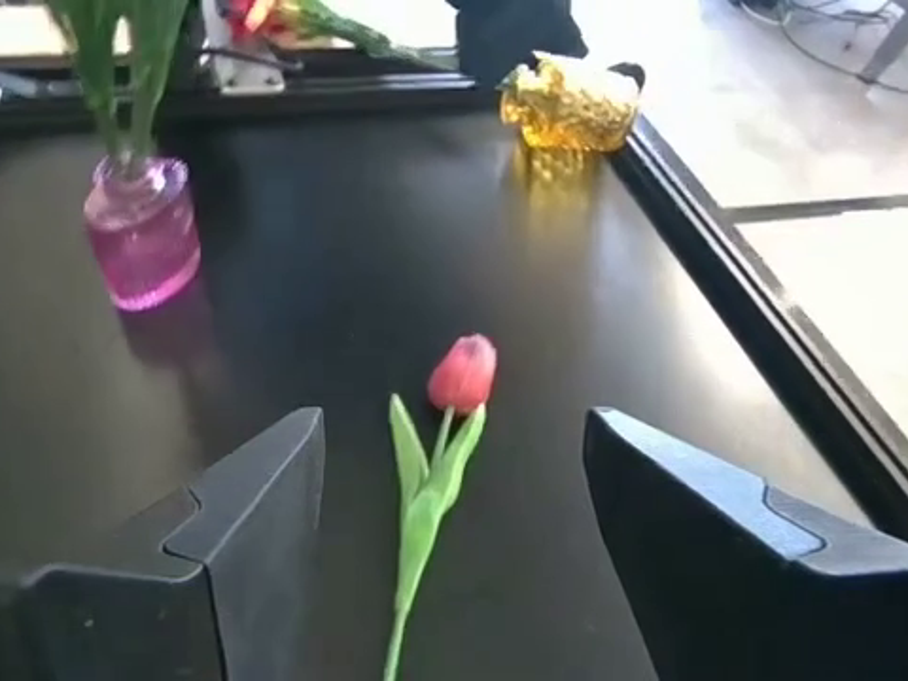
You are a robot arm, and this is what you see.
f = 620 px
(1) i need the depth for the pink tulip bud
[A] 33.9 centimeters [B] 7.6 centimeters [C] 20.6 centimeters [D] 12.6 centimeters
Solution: [A] 33.9 centimeters
